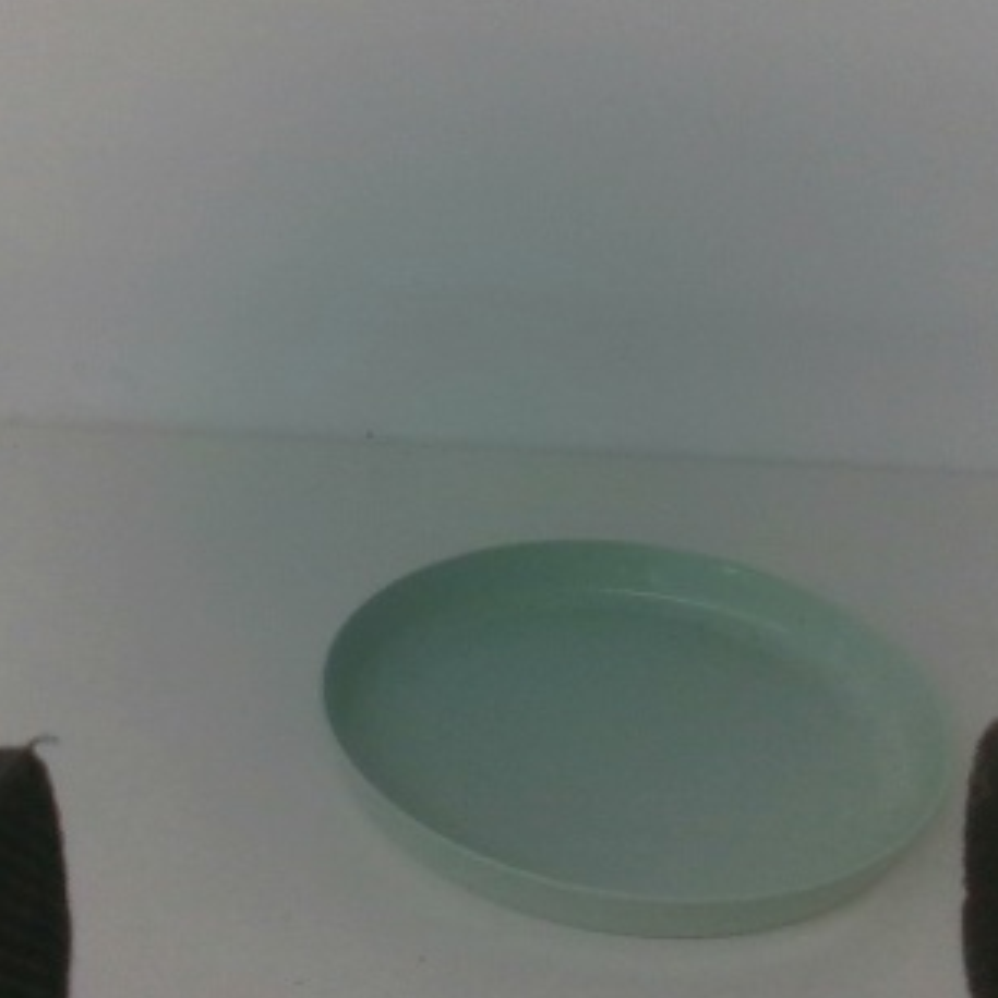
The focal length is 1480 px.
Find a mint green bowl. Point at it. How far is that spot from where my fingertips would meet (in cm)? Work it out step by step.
Where the fingertips would meet: pixel (516, 847), depth ~ 11.9 cm
Mint green bowl: pixel (646, 744), depth ~ 46.1 cm
Ahead = object depth - fingertip depth = 46.1 - 11.9 = 34.2 cm
Right of the fingertips ~ 5.2 cm
Down from the fingertips ~ 5.7 cm
Total distance = sqrt(ahead**2 + right**2 + down**2) = sqrt(34.2**2 + 5.2**2 + 5.7**2) = 35.1 cm
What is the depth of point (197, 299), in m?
0.632
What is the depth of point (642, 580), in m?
0.534
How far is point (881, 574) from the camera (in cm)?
57.2
